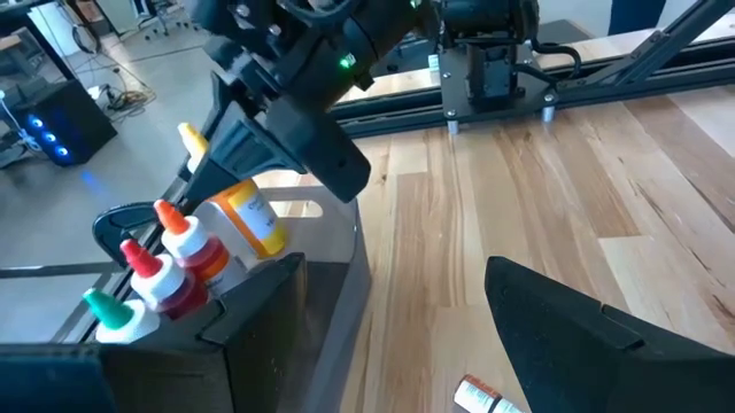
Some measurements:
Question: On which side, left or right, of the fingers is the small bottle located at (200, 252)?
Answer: That's left.

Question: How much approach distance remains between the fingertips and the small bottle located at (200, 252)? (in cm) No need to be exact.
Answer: Roughly 12 cm.

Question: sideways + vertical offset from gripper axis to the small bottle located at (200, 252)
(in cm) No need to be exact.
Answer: It's 12 cm left and 5 cm down in the gripper's frame.

